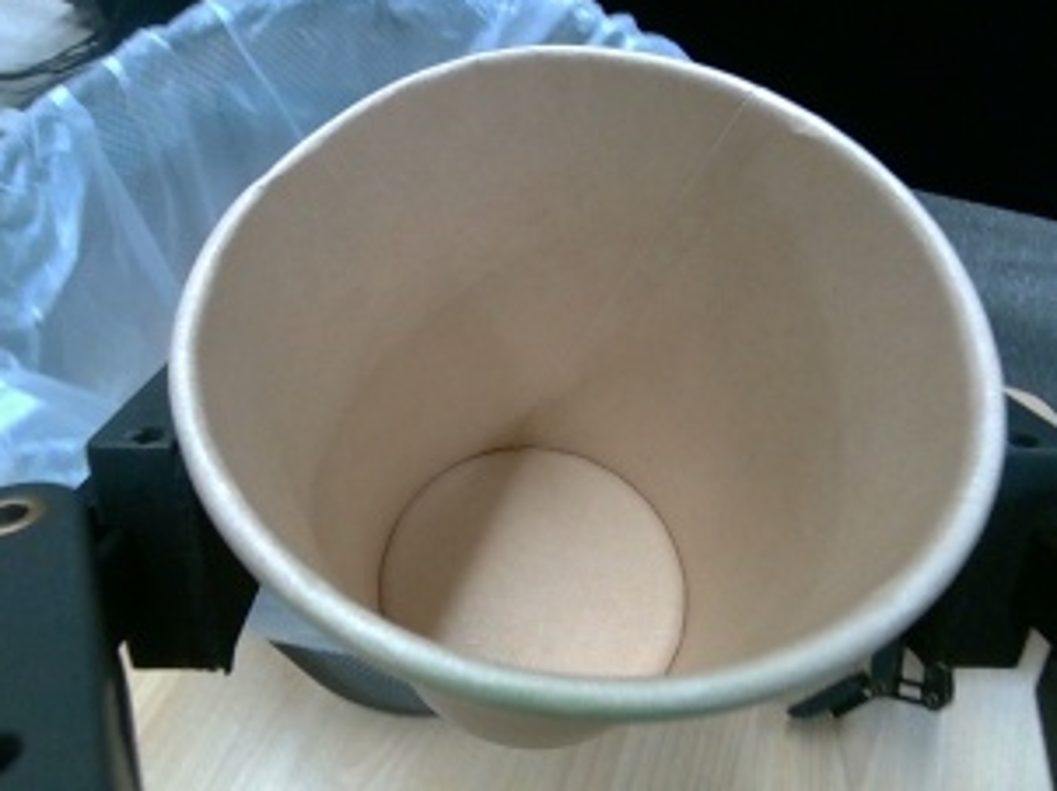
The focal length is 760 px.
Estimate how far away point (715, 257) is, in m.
0.11
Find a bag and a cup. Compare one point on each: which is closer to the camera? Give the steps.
Bag: at (57, 250), depth ≈ 23.9 cm
Cup: at (582, 372), depth ≈ 14.5 cm
Compare the depths: 14.5 < 23.9
Closer to the camera: cup
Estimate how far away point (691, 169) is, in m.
0.10
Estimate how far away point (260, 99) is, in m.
0.30
